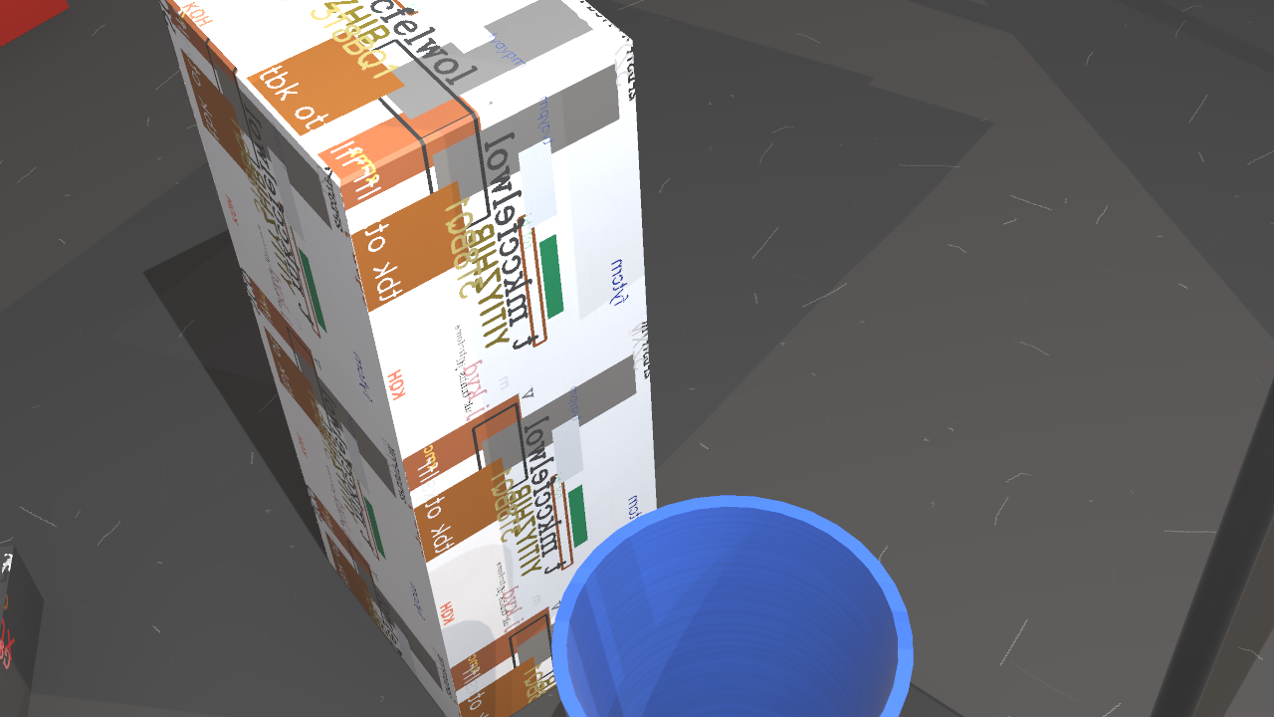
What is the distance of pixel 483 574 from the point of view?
0.415 m

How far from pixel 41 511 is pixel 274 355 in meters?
0.136

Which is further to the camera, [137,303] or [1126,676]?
[137,303]

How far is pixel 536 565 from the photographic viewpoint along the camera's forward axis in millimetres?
428

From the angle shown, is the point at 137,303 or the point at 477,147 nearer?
the point at 477,147

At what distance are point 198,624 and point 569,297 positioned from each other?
7.24 inches

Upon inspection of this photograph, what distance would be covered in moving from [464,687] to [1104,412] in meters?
0.213

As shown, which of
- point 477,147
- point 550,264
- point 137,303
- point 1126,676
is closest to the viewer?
point 477,147

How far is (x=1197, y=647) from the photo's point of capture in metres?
0.336

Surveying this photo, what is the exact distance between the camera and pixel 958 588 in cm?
48.8

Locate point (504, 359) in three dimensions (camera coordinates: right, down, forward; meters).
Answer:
(-0.028, 0.000, 0.369)

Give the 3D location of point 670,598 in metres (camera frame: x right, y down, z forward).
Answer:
(0.007, 0.054, 0.390)

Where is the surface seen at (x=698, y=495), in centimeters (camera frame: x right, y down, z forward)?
(1.8, 4.0, 51.2)

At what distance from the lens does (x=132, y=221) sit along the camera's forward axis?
59.7cm

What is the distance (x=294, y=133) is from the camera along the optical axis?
1.044ft

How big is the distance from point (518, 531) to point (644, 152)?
0.228 m

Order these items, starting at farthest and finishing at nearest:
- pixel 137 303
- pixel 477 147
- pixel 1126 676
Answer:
1. pixel 137 303
2. pixel 1126 676
3. pixel 477 147

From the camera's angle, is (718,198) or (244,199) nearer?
(244,199)

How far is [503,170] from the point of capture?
333 millimetres

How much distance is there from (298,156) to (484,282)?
1.87 inches

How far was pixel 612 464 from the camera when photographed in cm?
42.1

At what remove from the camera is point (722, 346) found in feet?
1.804

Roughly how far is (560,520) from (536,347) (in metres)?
0.064
